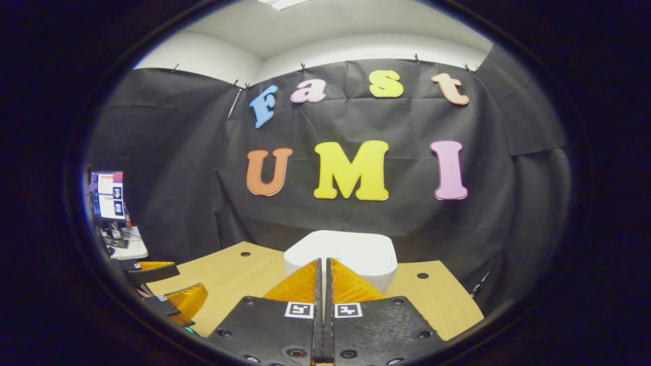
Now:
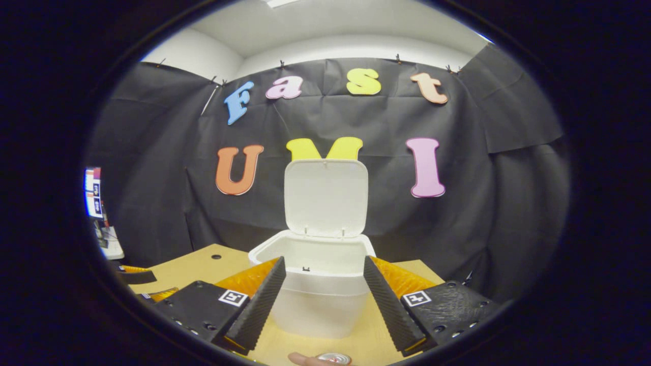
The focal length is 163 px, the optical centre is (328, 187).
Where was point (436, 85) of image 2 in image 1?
[457, 85]
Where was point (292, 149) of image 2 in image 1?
[320, 152]
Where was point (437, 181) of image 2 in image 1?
[460, 183]
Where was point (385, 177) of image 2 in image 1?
[410, 179]
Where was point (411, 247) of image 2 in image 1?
[432, 248]
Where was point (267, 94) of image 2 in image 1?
[292, 98]
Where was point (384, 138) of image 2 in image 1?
[409, 141]
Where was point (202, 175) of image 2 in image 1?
[233, 177]
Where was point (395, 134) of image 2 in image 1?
[420, 137]
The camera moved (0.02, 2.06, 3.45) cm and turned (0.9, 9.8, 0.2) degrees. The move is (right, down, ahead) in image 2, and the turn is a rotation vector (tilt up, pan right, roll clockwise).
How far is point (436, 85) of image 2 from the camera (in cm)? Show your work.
Same point in image 1: (457, 85)
Lens distortion: too large to triangulate
Depth by eye: about 58.7 cm
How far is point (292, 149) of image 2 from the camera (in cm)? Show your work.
Same point in image 1: (320, 152)
Lens distortion: too large to triangulate
Depth by eye: about 74.5 cm
